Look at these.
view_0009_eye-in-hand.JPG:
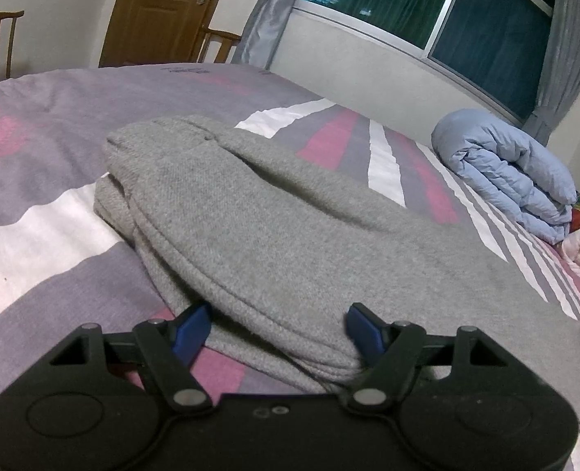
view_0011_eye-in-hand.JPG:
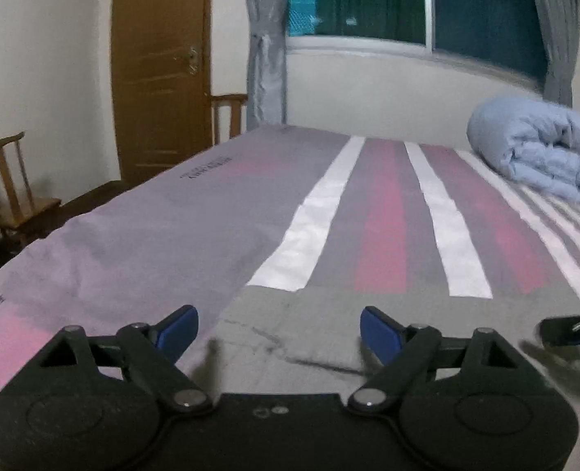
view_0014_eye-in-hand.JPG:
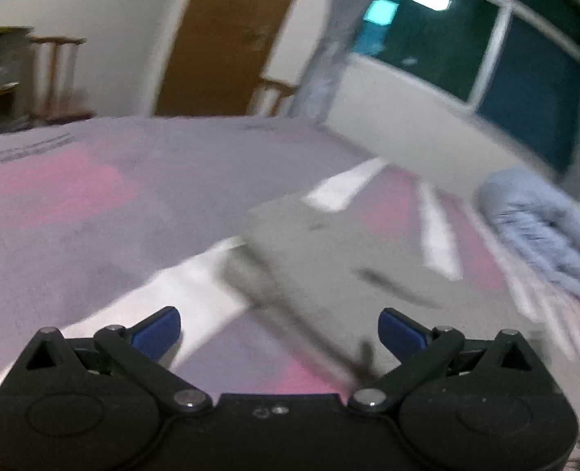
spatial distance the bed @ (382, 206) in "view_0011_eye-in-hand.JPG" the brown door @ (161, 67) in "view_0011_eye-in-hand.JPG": 181.1 cm
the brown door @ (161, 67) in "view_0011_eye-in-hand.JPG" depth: 161.5 cm
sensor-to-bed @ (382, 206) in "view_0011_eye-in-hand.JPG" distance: 48.4 cm
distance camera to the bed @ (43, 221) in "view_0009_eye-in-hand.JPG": 13.2 cm
